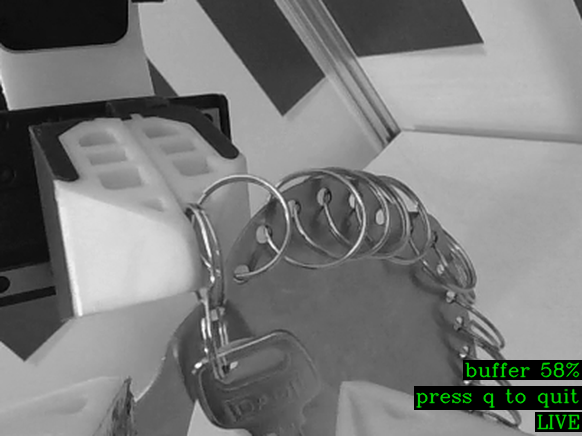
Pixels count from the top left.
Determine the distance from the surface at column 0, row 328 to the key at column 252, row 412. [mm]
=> ~731 millimeters
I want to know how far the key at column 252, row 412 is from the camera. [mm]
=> ~118 millimeters
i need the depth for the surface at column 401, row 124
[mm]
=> ~937 millimeters
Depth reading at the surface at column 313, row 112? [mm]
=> ~904 millimeters
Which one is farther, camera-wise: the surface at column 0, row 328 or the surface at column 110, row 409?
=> The surface at column 0, row 328
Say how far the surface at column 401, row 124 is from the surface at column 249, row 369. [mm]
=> ~858 millimeters
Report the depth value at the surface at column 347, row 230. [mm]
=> ~133 millimeters
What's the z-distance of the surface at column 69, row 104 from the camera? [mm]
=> ~176 millimeters
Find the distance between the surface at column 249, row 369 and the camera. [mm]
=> ~119 millimeters
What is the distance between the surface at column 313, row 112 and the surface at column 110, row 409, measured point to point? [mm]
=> ~851 millimeters
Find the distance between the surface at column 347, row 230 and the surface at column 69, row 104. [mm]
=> ~103 millimeters
